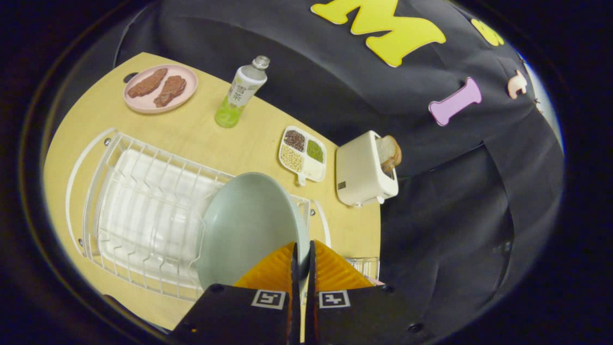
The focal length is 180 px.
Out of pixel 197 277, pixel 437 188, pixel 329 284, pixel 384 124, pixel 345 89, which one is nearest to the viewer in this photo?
pixel 329 284

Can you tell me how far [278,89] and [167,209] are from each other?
0.554 metres

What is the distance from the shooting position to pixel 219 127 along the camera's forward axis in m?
0.397

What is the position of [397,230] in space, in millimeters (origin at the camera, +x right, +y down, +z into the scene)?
(515, 376, 852)

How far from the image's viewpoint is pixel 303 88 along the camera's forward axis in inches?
21.90

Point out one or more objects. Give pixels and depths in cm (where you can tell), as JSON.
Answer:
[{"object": "toaster", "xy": [363, 176], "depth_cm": 47.4}, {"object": "table", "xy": [191, 132], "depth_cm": 34.0}, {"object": "plate", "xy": [248, 227]}, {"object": "rack", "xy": [137, 214]}, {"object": "wire basket", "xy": [363, 265]}]

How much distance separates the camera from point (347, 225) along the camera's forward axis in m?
0.540

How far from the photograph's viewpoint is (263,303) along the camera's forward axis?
52 mm

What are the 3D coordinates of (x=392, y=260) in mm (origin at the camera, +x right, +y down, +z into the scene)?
(473, 551, 766)

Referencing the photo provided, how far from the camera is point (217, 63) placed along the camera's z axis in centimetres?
43.0

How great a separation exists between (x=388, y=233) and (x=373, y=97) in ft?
2.709

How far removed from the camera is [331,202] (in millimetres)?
541

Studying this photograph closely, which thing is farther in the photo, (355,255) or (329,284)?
(355,255)

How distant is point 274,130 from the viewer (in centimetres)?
51.9

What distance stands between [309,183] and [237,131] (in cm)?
26.5

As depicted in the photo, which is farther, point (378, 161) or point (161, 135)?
point (378, 161)

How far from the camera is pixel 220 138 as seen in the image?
0.387 m

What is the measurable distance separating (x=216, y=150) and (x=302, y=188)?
10.03 inches
